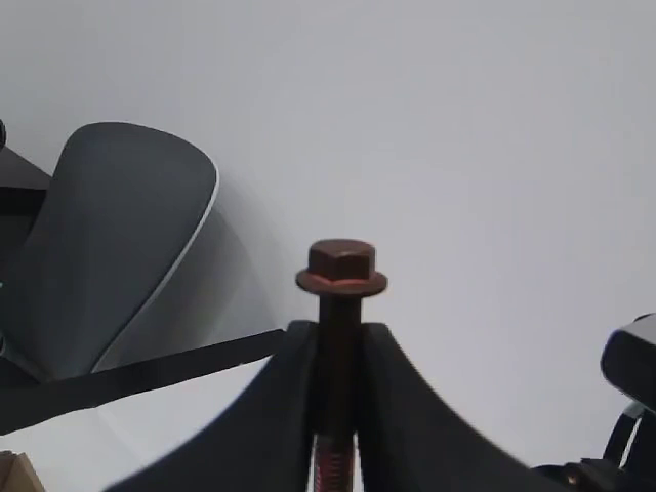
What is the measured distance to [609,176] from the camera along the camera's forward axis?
58.6 cm

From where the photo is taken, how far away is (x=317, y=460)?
11.5 cm

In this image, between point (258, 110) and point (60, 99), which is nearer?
point (258, 110)

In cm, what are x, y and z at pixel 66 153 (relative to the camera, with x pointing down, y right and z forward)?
(-14.1, -52.6, 102.1)

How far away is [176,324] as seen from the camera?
103.9 centimetres

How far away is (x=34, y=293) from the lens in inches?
37.46

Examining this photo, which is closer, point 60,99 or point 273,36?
point 273,36

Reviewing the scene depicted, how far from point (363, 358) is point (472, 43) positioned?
2.128 ft

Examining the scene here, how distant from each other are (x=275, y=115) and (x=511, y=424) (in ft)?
1.94

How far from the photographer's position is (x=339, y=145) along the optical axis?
0.80m

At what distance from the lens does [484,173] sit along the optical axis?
66.9cm

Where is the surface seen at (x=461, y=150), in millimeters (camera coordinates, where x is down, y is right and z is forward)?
(-100, 179, 684)

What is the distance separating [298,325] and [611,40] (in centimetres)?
61.3

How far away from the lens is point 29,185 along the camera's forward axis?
1191mm

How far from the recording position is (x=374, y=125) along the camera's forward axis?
0.76 metres

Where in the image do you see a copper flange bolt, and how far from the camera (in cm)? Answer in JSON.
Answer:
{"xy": [340, 269], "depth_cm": 10.1}

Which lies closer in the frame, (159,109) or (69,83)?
(159,109)

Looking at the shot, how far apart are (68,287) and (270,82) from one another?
0.50 m
